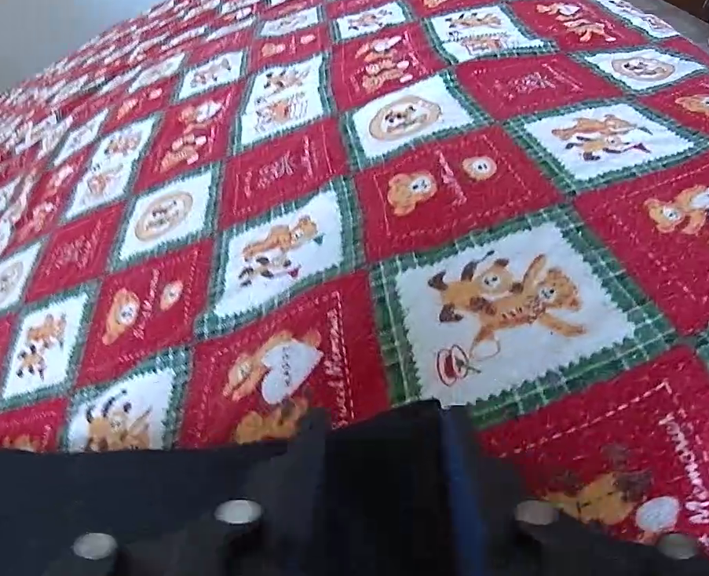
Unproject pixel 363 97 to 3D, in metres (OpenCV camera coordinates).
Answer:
(0.006, -0.154, 0.370)

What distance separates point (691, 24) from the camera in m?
1.54

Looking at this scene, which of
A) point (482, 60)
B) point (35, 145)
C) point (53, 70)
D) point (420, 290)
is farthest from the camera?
point (53, 70)

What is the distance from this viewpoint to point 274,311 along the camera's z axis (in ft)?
0.73

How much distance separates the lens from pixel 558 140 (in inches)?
9.46

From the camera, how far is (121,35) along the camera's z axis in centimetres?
100.7

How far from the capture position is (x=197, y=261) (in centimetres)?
29.1

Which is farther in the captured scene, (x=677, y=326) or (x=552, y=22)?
(x=552, y=22)

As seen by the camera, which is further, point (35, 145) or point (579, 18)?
point (35, 145)

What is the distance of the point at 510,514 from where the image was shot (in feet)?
0.24

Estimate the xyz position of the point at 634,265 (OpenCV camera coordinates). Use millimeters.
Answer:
(101, -8, 154)

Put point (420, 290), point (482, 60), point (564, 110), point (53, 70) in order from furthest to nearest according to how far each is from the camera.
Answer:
point (53, 70) → point (482, 60) → point (564, 110) → point (420, 290)

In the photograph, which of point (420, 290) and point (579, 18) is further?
point (579, 18)

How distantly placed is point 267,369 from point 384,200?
113mm

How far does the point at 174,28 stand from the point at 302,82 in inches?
22.02

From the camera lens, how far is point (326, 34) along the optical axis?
1.627 ft

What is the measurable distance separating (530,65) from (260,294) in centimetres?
26.6

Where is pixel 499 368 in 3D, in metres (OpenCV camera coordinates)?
(0.047, 0.026, 0.150)

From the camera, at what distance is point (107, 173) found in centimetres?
43.5

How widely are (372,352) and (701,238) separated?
135 mm

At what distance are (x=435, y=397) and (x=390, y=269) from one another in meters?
0.07

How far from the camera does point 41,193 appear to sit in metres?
0.48

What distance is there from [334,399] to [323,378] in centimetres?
1.2
